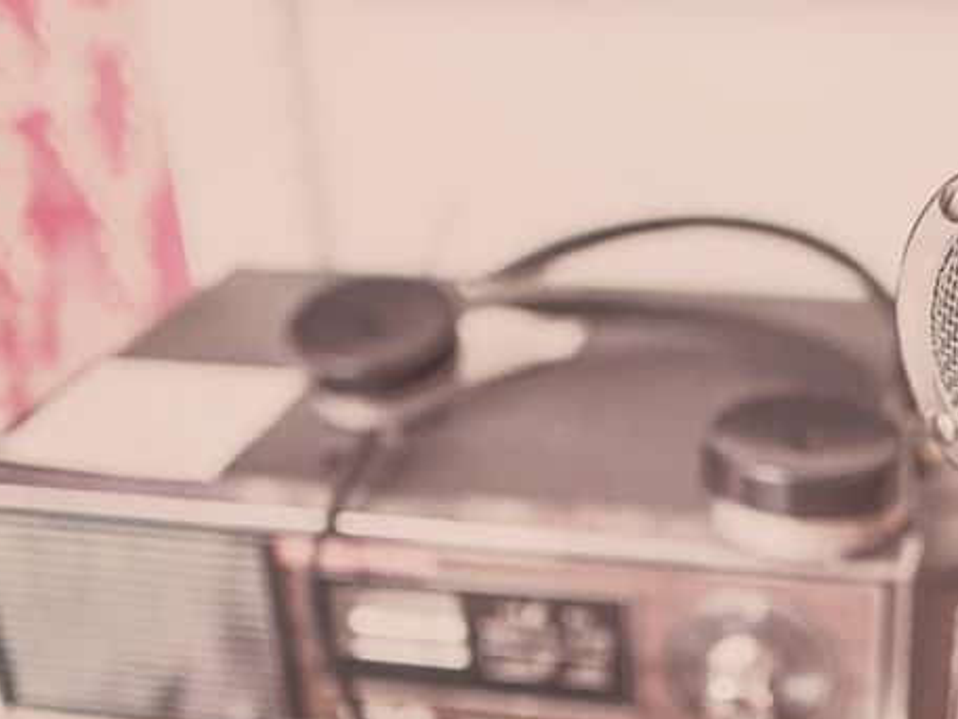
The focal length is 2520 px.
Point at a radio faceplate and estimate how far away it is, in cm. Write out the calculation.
Position in the image: (620, 665)
Edges: (305, 614), (902, 694)
Apparent size = sqrt((902 - 305)^2 + (694 - 614)^2) = 602 px
Actual size: about 18.1 cm
Distance from the camera = focal length * actual size / apparent size = 2520 * 18.1 / 602 = 75.8 cm
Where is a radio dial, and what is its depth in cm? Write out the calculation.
Position in the image: (751, 673)
Edges: (683, 629), (818, 715)
Apparent size = sqrt((818 - 683)^2 + (715 - 629)^2) = 160 px
Actual size: about 4.7 cm
Distance from the camera = focal length * actual size / apparent size = 2520 * 4.7 / 160 = 74.0 cm
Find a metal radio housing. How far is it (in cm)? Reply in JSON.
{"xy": [471, 602], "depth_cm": 75.8}
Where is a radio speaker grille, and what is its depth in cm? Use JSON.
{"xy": [129, 619], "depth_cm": 78.6}
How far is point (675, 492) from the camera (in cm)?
75.3
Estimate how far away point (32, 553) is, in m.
0.784
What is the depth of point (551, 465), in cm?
77.1
